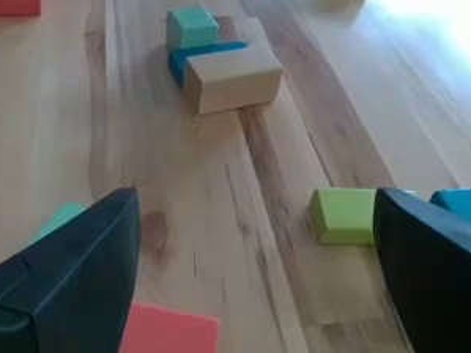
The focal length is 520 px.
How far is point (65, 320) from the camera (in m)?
0.068
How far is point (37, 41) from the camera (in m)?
0.384
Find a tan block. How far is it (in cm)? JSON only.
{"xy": [233, 78], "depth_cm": 33.4}
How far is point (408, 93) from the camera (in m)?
0.395
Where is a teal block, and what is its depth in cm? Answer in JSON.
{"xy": [465, 200], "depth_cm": 27.6}
